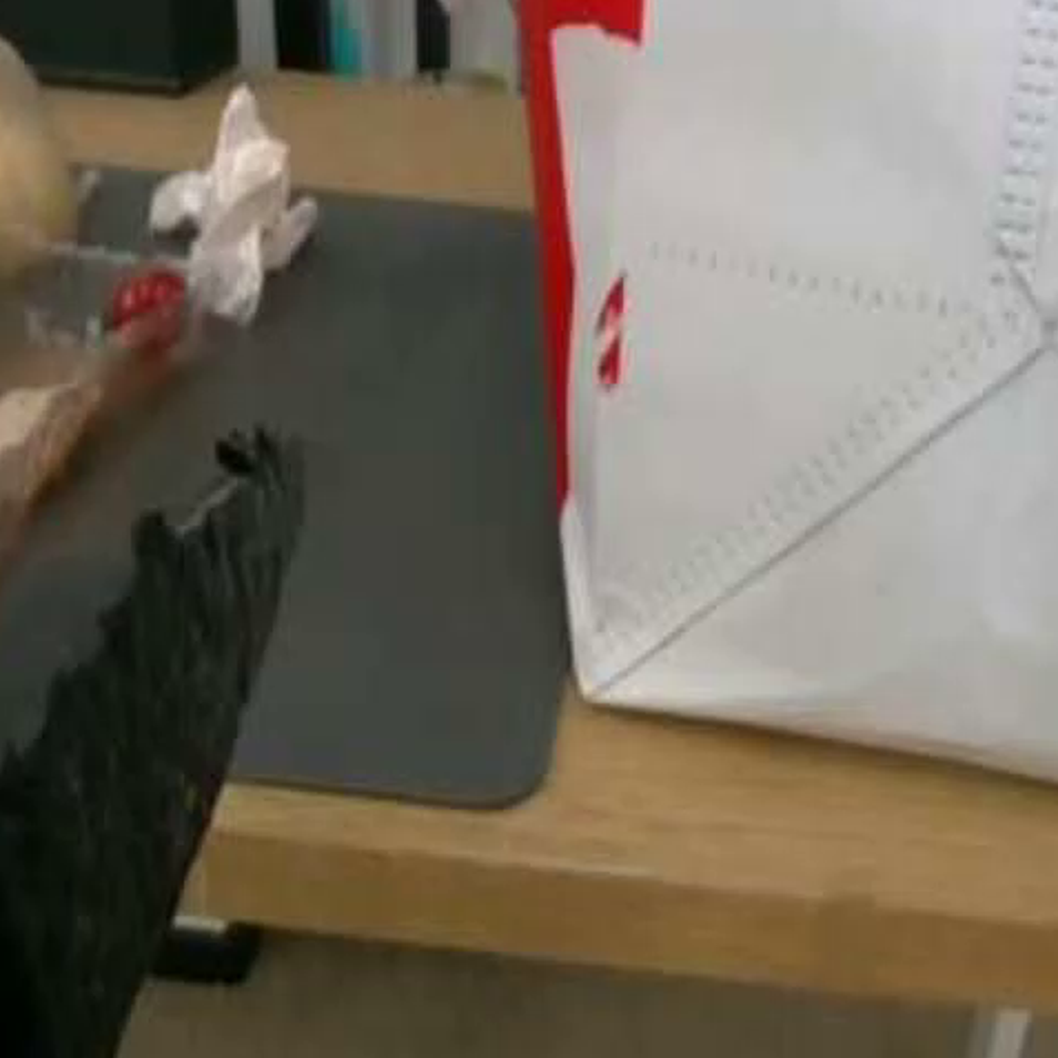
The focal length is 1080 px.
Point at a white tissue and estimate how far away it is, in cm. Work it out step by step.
Pixel: (245, 214)
Edge pixels: (192, 172), (294, 253)
Apparent size = sqrt((294 - 192)^2 + (253 - 172)^2) = 130 px
Actual size ≈ 5.9 cm
Distance from the camera = focal length * actual size / apparent size = 1080 * 5.9 / 130 = 49.0 cm
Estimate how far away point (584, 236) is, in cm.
26.9
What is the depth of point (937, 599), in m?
0.260
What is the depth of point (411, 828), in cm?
25.9
